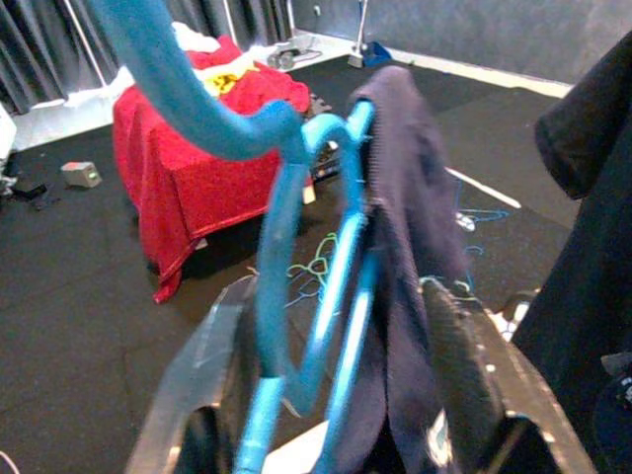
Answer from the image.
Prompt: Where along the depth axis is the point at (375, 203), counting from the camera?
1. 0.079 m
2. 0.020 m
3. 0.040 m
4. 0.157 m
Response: 4

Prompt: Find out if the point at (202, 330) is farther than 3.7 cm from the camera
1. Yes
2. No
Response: 1

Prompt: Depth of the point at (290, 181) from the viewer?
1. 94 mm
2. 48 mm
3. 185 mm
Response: 1

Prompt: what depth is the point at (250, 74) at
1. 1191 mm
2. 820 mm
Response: 1

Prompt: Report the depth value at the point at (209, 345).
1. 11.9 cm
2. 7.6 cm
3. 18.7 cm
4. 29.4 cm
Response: 2

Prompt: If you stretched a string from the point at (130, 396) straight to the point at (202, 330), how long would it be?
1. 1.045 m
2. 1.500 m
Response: 1

